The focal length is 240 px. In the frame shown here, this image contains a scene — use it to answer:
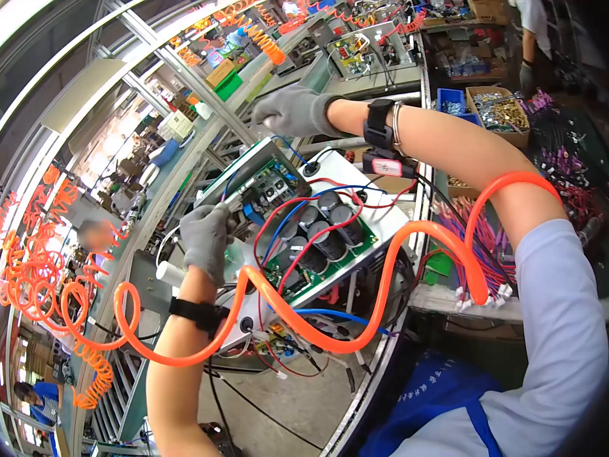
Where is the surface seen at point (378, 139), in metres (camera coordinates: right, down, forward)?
(0.080, -0.093, 0.226)

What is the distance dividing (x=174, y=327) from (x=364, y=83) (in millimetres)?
1347

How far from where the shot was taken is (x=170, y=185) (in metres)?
0.667

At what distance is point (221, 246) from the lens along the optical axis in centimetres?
29.8

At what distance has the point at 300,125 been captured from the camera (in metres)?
0.277

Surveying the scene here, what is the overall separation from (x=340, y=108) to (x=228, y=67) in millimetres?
829

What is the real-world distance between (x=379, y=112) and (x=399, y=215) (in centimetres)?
17.3

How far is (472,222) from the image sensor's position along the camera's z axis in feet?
0.599

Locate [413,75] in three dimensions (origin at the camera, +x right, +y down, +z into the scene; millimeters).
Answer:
(583, -767, 924)

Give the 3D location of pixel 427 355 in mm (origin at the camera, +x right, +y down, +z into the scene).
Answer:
(367, 370, 545)

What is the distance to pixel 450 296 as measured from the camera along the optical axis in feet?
1.398

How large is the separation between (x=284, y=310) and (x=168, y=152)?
2.936ft

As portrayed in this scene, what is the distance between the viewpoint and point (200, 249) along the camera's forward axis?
0.271 m

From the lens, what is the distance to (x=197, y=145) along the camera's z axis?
0.734 metres

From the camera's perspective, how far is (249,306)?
38.4 cm

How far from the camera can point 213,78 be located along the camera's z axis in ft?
2.407
